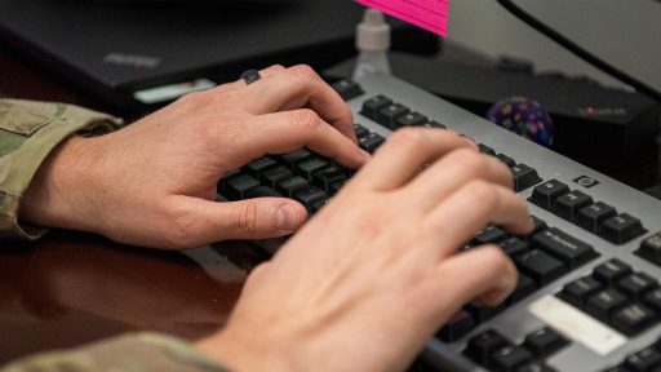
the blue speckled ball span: 4.0 cm
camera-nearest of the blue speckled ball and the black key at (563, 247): the black key
